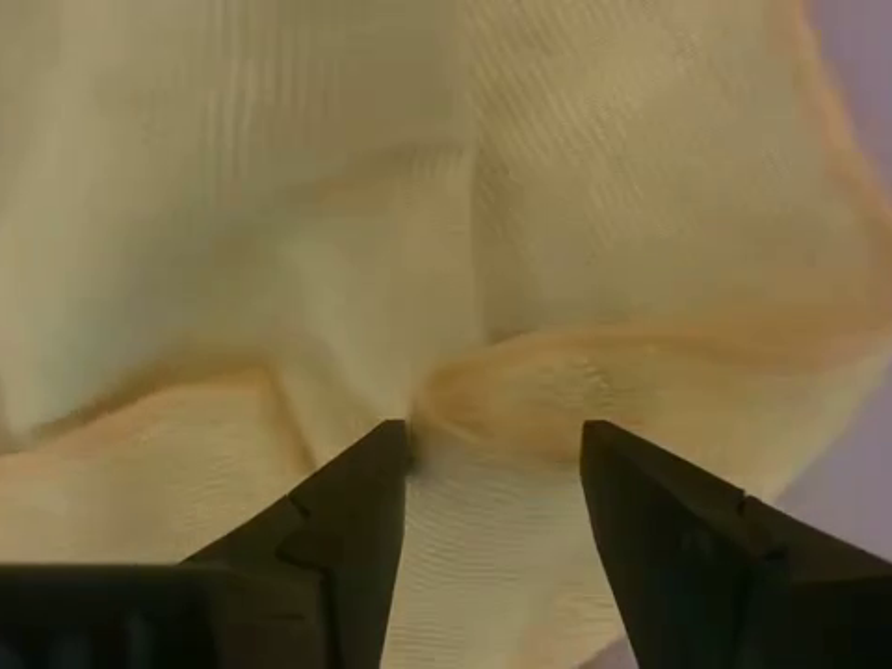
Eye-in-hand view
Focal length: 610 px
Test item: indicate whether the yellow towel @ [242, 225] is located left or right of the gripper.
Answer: left
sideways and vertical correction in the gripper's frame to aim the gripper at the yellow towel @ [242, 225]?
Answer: 4.9cm to the left and 3.5cm up
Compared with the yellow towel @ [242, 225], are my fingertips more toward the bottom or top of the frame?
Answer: bottom
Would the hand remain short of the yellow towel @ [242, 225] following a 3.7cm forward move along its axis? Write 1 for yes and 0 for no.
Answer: 0
